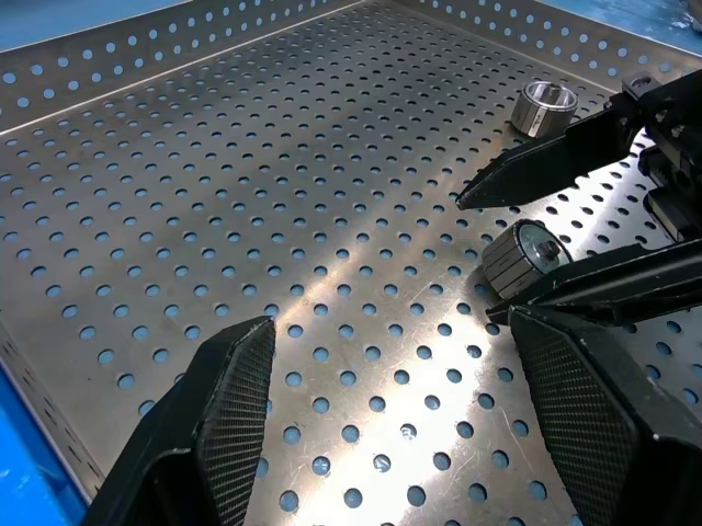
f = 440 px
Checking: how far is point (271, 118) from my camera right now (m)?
0.291 m

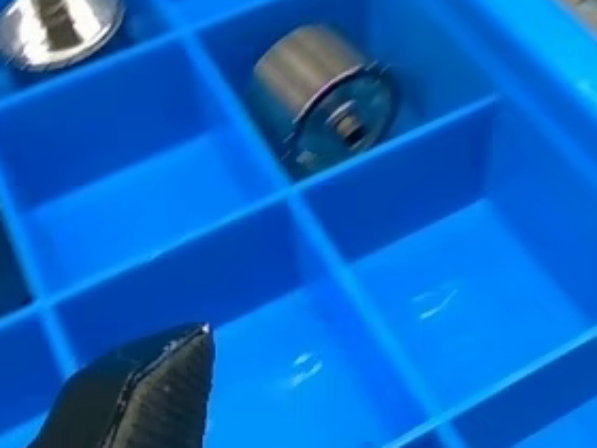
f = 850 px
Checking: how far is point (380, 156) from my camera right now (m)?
0.170 m

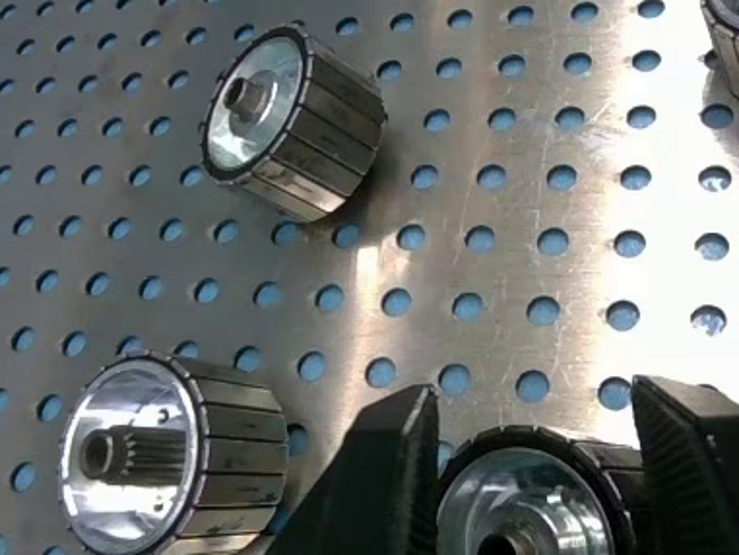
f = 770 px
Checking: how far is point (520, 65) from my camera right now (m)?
0.183 m

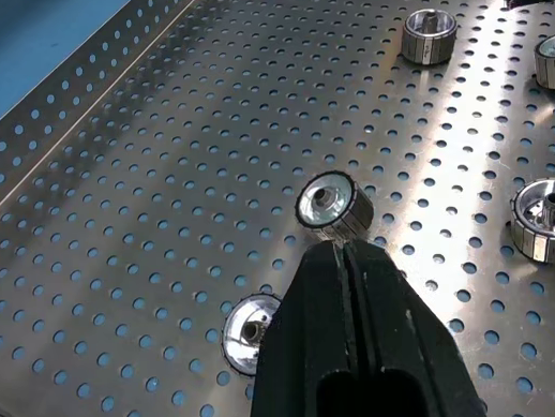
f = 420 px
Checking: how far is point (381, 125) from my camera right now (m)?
0.283 m

